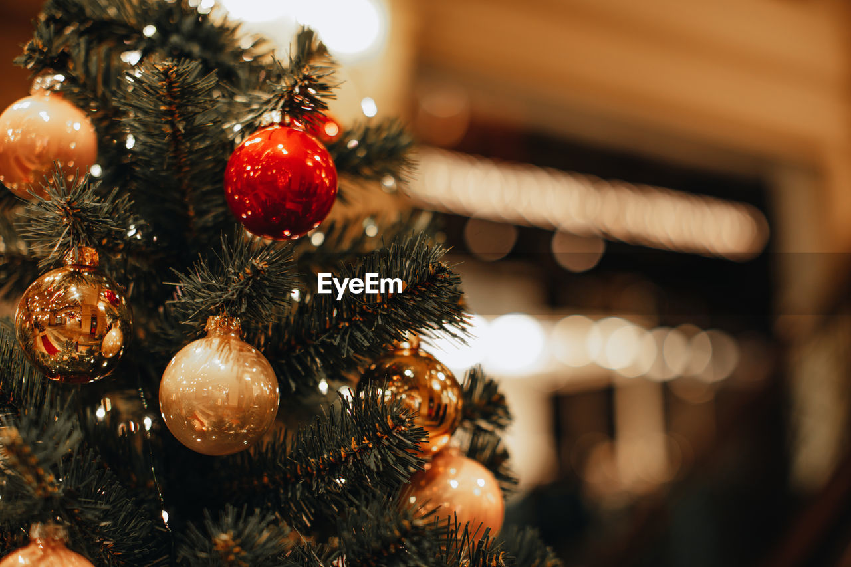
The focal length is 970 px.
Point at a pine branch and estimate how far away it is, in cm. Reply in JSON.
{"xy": [328, 461], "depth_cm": 49.9}
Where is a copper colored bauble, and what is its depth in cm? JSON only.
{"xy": [219, 391], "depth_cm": 47.2}
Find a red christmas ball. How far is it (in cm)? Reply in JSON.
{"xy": [280, 183], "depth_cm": 50.2}
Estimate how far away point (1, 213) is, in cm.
57.5
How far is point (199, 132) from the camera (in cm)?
51.8
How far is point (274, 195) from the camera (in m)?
0.50
